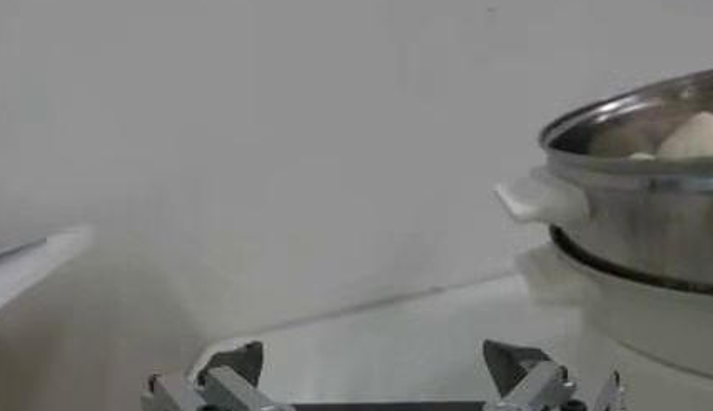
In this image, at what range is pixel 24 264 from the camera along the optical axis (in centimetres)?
53.3

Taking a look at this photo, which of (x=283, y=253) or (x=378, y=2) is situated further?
(x=283, y=253)

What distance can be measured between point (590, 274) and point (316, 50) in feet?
1.39

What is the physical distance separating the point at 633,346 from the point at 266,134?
471mm

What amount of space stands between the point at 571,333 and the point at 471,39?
34.1 centimetres

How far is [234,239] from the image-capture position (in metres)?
0.71

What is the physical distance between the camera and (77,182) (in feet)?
2.30

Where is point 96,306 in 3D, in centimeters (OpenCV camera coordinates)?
(-36.2, 14.0, 74.7)

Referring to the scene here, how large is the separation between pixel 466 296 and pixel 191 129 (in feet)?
1.31

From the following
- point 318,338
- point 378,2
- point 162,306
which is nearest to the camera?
point 378,2

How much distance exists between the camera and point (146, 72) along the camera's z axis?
2.167 ft

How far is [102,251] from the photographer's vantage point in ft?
2.38

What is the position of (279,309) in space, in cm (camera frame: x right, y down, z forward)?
(-10.5, 14.1, 73.6)

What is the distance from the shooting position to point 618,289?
0.33 metres

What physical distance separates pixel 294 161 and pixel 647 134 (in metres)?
0.39

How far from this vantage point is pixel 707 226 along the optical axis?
27.1 cm

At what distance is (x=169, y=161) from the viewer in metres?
0.69

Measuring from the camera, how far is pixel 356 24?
639 mm

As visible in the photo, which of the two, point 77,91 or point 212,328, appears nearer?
point 77,91

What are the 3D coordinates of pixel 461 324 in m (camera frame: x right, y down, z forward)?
(0.118, 0.135, 0.620)

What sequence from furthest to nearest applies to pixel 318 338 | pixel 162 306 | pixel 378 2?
pixel 162 306 → pixel 318 338 → pixel 378 2

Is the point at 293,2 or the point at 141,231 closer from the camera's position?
the point at 293,2

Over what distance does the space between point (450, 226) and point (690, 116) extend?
0.31m
